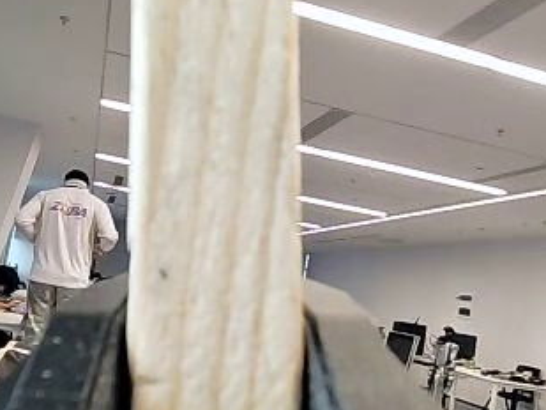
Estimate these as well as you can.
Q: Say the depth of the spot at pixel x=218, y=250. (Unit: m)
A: 0.070 meters
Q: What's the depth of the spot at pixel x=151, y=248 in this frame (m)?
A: 0.069 meters
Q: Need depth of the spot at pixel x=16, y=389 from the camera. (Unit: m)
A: 0.057 meters
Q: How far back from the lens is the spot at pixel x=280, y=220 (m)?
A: 0.073 meters
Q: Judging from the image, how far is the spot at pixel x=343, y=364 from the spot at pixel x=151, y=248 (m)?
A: 0.029 meters
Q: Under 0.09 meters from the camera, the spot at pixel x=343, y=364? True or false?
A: True
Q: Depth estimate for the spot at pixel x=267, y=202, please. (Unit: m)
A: 0.073 meters
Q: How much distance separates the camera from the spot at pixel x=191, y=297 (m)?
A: 0.068 meters
